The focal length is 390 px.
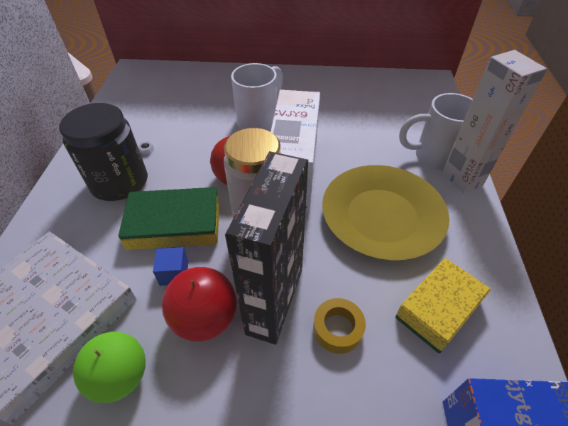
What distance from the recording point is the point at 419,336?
40.9 cm

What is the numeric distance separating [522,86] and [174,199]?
420mm

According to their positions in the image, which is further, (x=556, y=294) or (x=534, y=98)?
(x=534, y=98)

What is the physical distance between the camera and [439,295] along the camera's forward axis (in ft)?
1.344

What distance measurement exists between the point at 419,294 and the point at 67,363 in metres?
0.363

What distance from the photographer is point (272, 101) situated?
0.602 meters

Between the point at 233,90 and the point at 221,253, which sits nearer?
the point at 221,253

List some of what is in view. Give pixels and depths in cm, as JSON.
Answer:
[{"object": "jar", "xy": [104, 150], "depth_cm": 47.0}, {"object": "block", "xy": [169, 264], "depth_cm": 43.5}, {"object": "plate", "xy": [385, 212], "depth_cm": 51.7}, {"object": "mug", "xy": [257, 98], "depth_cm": 58.1}]

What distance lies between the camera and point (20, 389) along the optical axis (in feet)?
1.159

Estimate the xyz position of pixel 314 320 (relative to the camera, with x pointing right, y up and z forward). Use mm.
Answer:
(32, -111, 404)

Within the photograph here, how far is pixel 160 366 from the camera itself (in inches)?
15.52

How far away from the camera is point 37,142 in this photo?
2.398ft

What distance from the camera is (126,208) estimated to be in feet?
1.612

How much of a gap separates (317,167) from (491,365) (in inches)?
12.91

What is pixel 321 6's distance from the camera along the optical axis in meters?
0.681

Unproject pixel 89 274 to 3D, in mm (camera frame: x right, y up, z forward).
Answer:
(-214, -67, 430)

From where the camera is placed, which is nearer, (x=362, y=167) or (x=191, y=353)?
(x=191, y=353)

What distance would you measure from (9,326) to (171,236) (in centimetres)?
18.1
